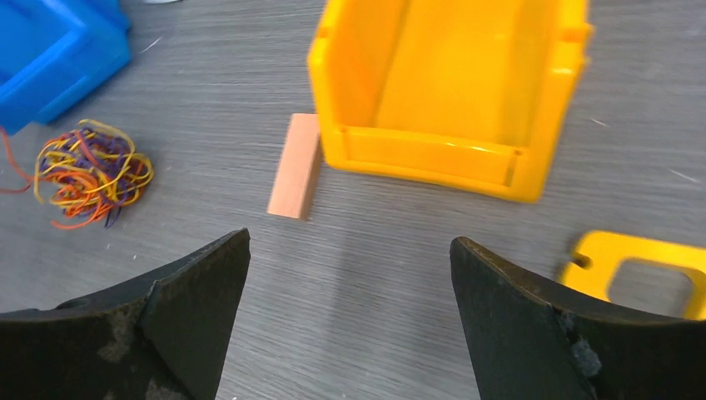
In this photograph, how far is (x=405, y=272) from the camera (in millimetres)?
217

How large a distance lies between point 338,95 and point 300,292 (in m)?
0.128

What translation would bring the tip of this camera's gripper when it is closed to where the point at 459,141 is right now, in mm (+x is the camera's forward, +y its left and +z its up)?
(31, -56, 47)

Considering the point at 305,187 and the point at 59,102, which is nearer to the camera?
the point at 305,187

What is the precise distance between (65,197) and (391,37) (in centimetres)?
27.7

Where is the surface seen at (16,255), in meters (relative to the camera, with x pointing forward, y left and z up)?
(0.346, 0.329, -0.052)

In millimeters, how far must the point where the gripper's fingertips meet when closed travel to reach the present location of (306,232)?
102

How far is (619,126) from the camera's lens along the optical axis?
7.81 inches

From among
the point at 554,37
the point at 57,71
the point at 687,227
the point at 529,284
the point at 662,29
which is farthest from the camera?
the point at 57,71

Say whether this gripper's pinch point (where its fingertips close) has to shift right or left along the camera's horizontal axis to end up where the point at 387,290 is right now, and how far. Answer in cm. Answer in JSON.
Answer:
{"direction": "right", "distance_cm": 2.3}

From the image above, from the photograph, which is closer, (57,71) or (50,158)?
(50,158)

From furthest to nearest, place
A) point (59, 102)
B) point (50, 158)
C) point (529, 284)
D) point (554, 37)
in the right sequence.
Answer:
1. point (59, 102)
2. point (50, 158)
3. point (554, 37)
4. point (529, 284)

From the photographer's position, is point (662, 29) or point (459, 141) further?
point (662, 29)

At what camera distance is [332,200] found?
0.246 meters

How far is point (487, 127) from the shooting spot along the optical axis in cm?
22.1

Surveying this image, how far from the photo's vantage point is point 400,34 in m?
0.258

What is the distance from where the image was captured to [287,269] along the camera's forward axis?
9.61 inches

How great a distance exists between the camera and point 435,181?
7.82 inches

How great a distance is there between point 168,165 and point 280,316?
0.169m

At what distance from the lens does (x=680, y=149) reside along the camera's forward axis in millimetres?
186

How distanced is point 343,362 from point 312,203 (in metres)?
0.104

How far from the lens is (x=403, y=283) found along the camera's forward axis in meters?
0.216

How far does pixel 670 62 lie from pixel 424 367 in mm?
218

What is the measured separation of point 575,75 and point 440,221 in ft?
0.345

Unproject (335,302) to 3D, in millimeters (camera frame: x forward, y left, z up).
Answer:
(227, 12, -64)

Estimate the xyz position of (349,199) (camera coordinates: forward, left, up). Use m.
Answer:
(0.242, 0.004, 0.001)

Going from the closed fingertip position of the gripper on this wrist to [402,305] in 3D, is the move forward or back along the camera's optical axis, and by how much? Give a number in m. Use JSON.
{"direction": "forward", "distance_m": 0.063}
